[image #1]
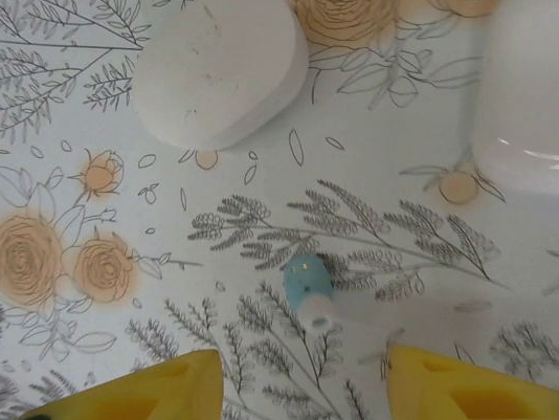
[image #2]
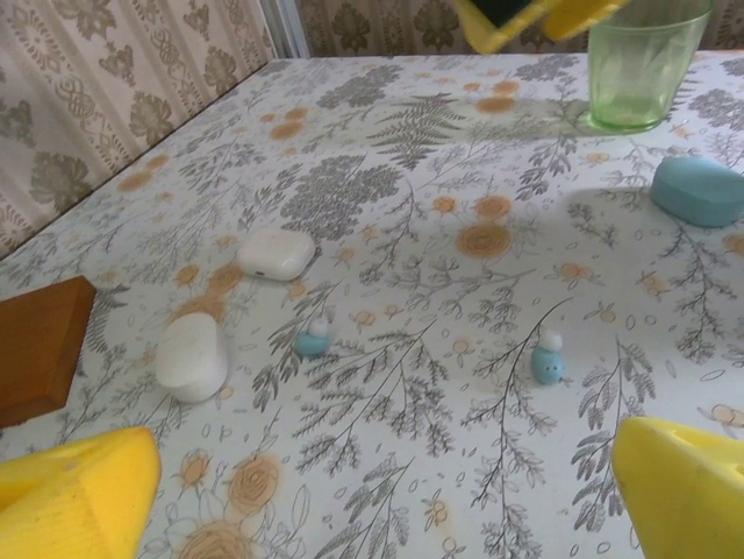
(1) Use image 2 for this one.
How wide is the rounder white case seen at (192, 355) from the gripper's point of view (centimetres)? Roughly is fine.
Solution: A gripper closing on the rounder white case seen at (192, 355) needs an opening of about 4 cm.
